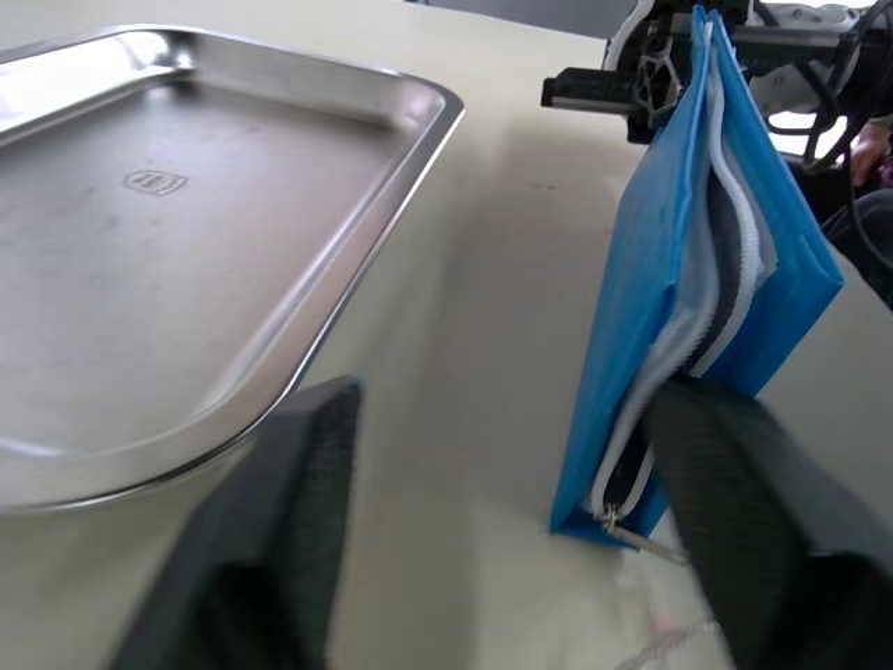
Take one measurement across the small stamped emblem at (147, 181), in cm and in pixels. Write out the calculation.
True size ≈ 2.6 cm
Endpoints: (125, 177), (180, 188)
Apparent size = √((180 − 125)² + (188 − 177)²) = 56 px
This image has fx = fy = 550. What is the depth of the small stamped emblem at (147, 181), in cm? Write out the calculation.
Depth = focal length × true size / apparent size = 550 × 2.6 / 56 = 25.5 cm
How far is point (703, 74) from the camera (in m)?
0.140
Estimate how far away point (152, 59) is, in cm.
33.0
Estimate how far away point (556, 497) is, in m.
0.148
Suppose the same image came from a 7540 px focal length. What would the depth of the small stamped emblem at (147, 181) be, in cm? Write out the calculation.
Depth = focal length × true size / apparent size = 7540 × 2.6 / 56 = 350.1 cm
